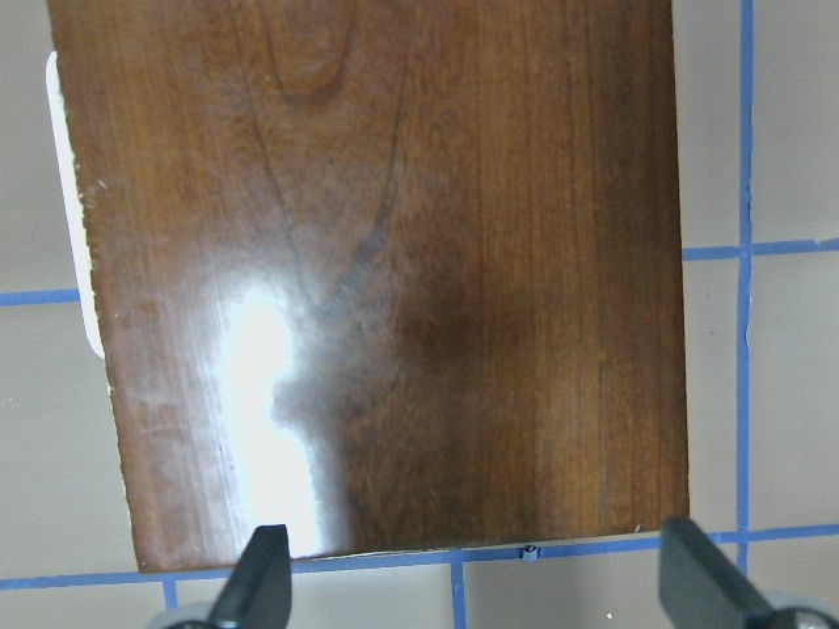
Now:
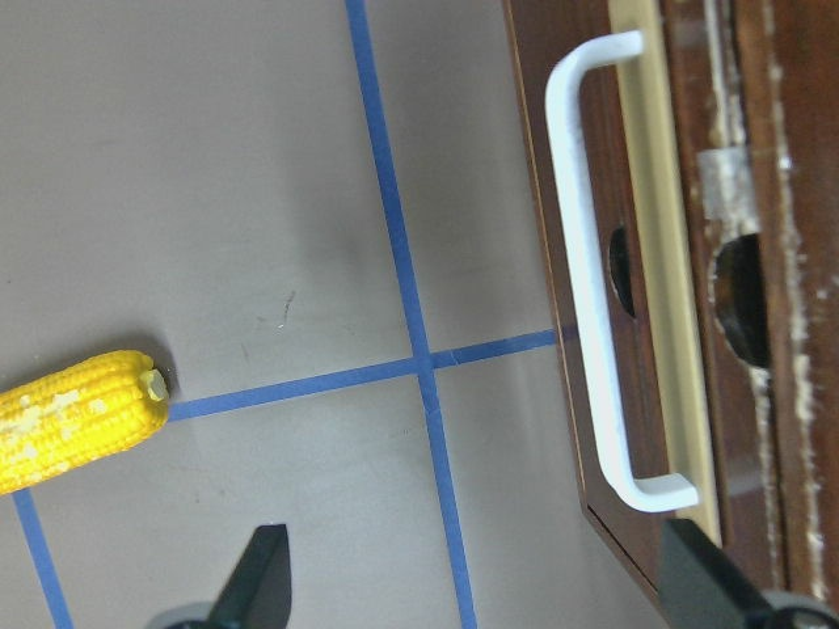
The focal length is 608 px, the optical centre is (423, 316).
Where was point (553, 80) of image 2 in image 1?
[54, 62]
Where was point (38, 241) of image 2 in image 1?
out of view
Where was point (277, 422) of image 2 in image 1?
[21, 319]
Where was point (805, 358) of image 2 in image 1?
[85, 227]
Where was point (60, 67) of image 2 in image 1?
out of view
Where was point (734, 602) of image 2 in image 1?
on the gripper
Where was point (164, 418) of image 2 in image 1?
out of view
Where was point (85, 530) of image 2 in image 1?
out of view
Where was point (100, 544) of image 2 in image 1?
out of view
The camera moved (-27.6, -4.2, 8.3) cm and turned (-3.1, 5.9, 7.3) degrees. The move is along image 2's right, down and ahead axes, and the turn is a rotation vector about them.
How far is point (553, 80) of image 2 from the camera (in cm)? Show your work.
In image 1: (54, 62)
Lens distortion: small
Without the rotation = (54, 62) rotated by (3.1, -5.9, -7.3) degrees = (-84, 60)
Disparity in x = -84 − 553 = -637 px
Pixels from centre = -84 − 423 = -507 px
Depth = (focal length × move right − pixels from centre × move ahead) / disparity = (608 × (-27.6) − (-507) × 8.3) / (-637) = (-16780.8 − (-4208.1)) / (-637) = -12572.7 / (-637) = 19.7 cm
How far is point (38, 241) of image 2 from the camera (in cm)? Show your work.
In image 1: out of view, so can't triangulate
Depth ≈ 32.7 cm
